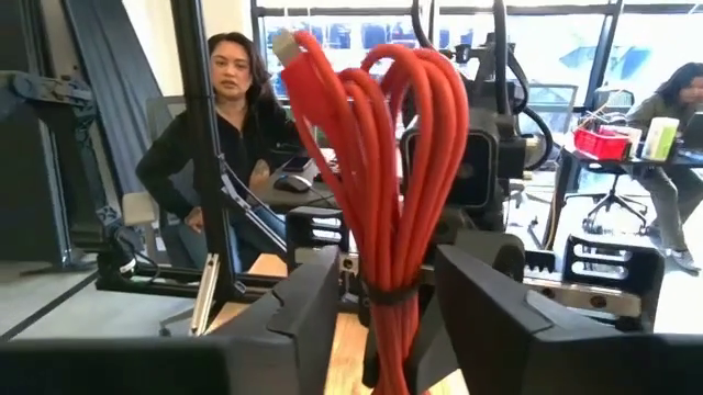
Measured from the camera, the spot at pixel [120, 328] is 69 in away.
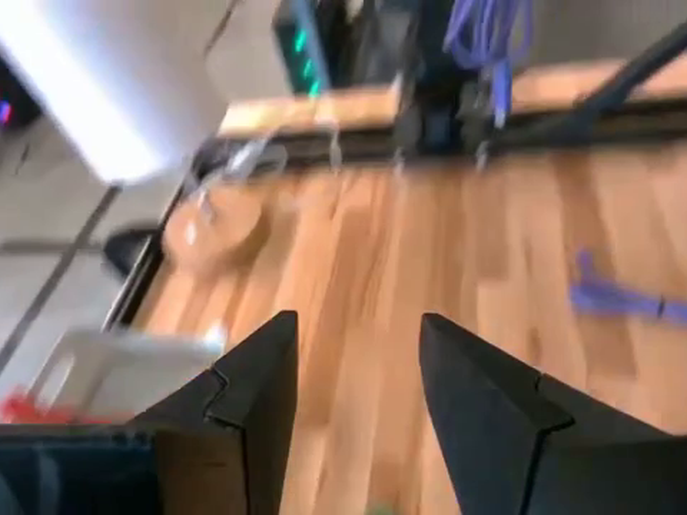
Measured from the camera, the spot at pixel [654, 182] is 21 in away.
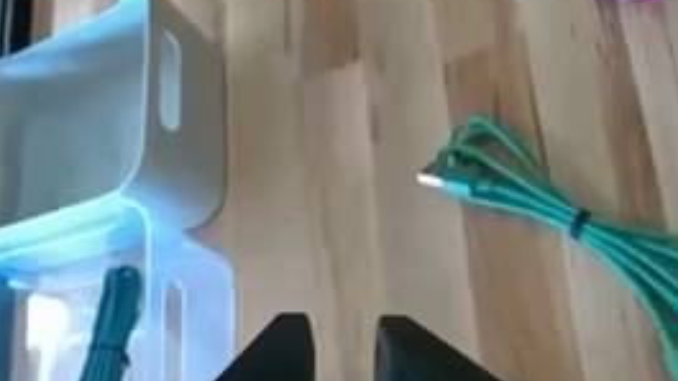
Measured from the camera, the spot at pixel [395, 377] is 4 in away.
